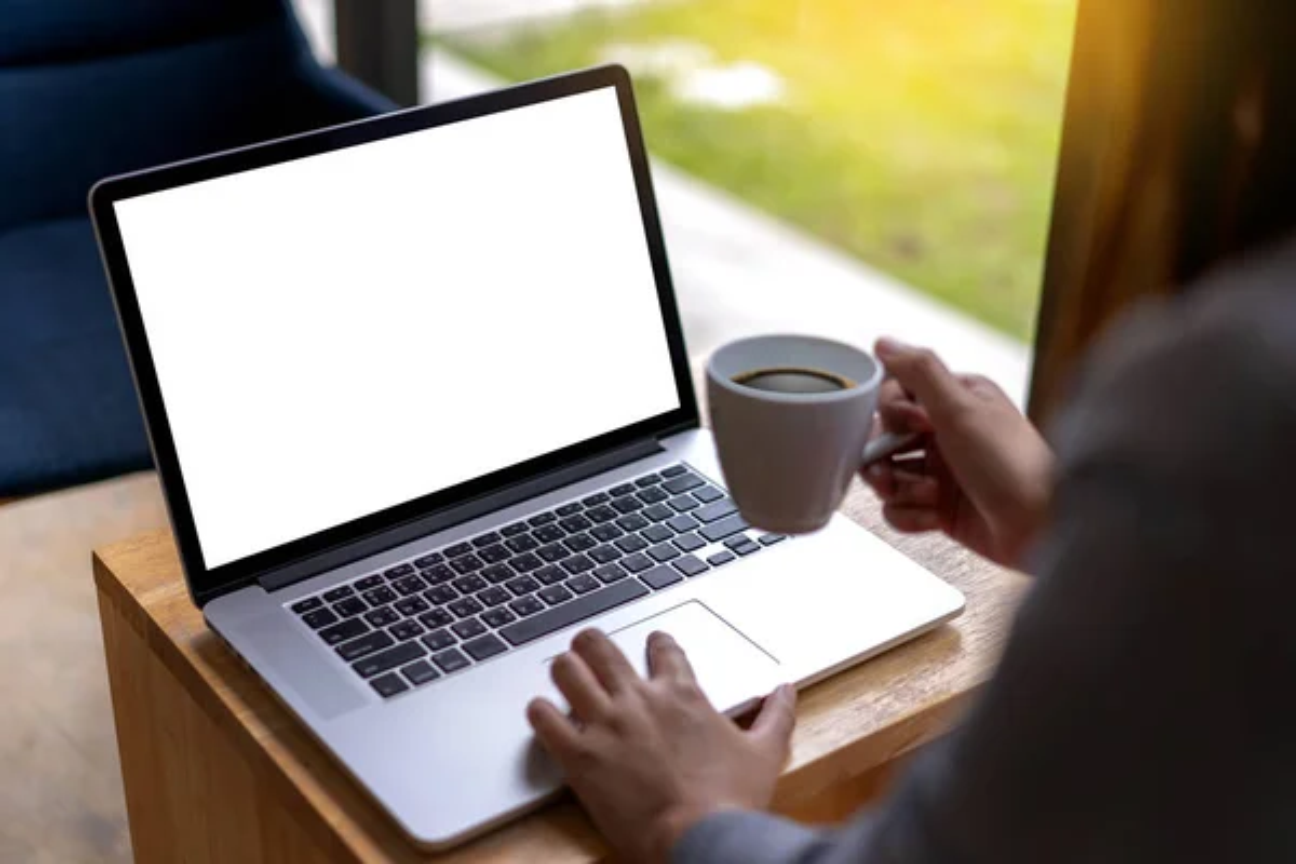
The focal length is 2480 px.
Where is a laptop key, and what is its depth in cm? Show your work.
Location: (573, 612)
Endpoints: (504, 638), (642, 586)
Size in pixels = sqrt((642 - 504)**2 + (638 - 586)**2) = 147 px
Physical size ~ 7.8 cm
Depth = focal length * physical size / size in pixels = 2480 * 7.8 / 147 = 131.6 cm
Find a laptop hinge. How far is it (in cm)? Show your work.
Location: (456, 513)
Endpoints: (258, 582), (659, 443)
Size in pixels = sqrt((659 - 258)**2 + (582 - 443)**2) = 424 px
Physical size ~ 23.5 cm
Depth = focal length * physical size / size in pixels = 2480 * 23.5 / 424 = 137.5 cm
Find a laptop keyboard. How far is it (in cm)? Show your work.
Location: (528, 577)
Endpoints: (325, 642), (735, 508)
Size in pixels = sqrt((735 - 325)**2 + (642 - 508)**2) = 431 px
Physical size ~ 23.2 cm
Depth = focal length * physical size / size in pixels = 2480 * 23.2 / 431 = 133.5 cm
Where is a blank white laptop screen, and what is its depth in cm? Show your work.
Location: (396, 318)
Endpoints: (163, 396), (642, 232)
Size in pixels = sqrt((642 - 163)**2 + (396 - 232)**2) = 506 px
Physical size ~ 27.9 cm
Depth = focal length * physical size / size in pixels = 2480 * 27.9 / 506 = 136.7 cm
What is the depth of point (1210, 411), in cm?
86.8
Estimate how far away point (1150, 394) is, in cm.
88.0
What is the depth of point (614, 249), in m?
1.43
